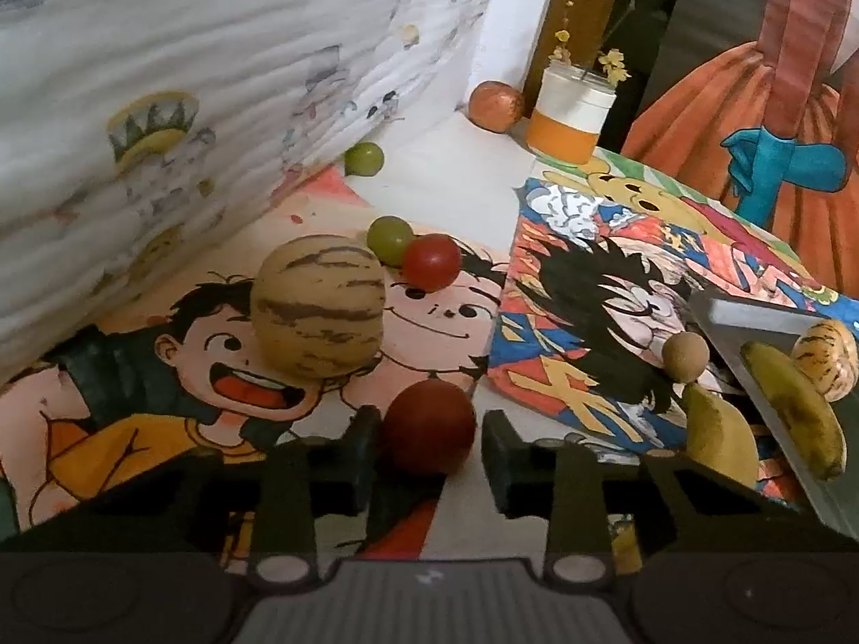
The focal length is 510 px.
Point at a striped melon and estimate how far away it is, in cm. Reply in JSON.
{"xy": [318, 307], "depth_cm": 16.0}
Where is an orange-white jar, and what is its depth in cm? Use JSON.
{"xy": [570, 117], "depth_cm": 49.5}
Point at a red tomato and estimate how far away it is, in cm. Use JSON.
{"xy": [431, 263], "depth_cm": 24.4}
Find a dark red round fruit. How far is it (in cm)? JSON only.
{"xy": [429, 425], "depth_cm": 14.9}
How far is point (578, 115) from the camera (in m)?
0.493
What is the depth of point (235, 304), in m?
0.200
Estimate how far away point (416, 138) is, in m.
0.450
